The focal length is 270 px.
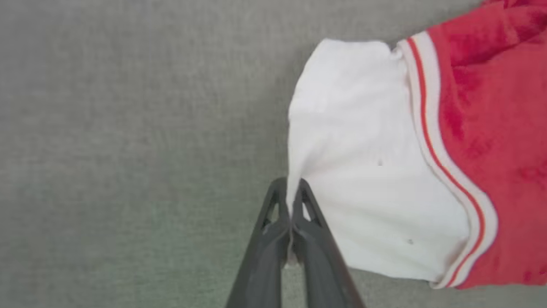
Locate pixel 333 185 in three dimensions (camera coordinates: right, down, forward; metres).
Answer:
(0.030, 0.016, 0.135)

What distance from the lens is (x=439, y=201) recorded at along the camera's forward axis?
14.7 cm

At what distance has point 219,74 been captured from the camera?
5.71 inches

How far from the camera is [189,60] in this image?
14.4 cm

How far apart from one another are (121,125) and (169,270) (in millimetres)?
74

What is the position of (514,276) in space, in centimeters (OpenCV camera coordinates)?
(15.1, 7.7, 15.7)

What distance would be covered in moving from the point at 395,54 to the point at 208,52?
0.10m

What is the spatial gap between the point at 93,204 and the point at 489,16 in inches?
9.76

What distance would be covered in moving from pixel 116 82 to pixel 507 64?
0.737 feet

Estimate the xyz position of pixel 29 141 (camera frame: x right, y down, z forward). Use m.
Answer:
(-0.115, -0.006, 0.131)

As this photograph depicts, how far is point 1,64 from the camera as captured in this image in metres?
0.13

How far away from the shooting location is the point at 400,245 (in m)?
0.15

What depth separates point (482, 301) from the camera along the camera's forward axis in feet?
0.53

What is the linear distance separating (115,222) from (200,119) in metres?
0.06

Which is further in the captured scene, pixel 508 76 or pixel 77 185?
pixel 508 76

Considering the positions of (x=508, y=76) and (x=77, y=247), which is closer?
(x=77, y=247)

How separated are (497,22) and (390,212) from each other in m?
0.14

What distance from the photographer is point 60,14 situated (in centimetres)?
14.0

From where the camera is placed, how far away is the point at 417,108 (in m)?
0.15

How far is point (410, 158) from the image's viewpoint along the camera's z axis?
146 millimetres
